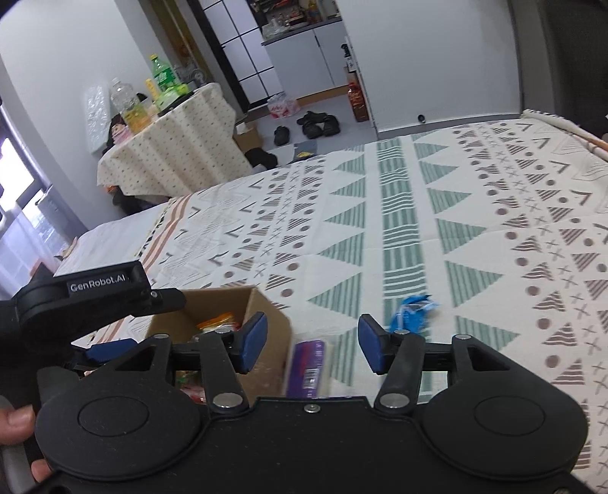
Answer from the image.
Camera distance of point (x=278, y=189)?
Roughly 62.8 centimeters.
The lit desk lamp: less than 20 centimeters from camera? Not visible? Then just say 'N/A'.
N/A
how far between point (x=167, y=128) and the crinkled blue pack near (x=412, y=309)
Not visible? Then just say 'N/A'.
Roughly 88.2 centimeters.
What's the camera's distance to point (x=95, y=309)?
Roughly 11.3 centimeters.
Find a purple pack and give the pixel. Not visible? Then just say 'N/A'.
(x=306, y=369)
